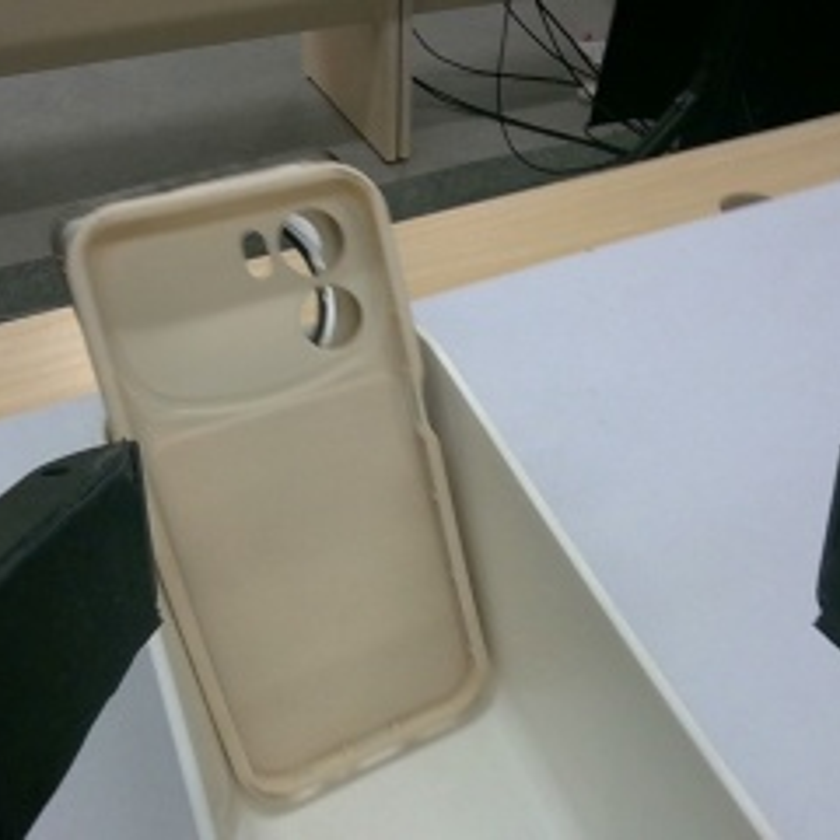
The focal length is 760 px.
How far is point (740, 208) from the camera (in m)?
0.506
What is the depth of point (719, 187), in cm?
52.5
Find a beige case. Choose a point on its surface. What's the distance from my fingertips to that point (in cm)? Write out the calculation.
Where the fingertips would meet: at (490, 470), depth: about 11.4 cm
Beige case: at (232, 274), depth: about 20.4 cm
Ahead = object depth - fingertip depth = 20.4 - 11.4 = 9.0 cm
Right of the fingertips: about -6.1 cm
Down from the fingertips: about -4.7 cm
Total distance = sqrt(ahead^2 + right^2 + down^2) = sqrt(9.0^2 + (-6.1)^2 + (-4.7)^2) = 11.8 cm
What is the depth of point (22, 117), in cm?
201.6
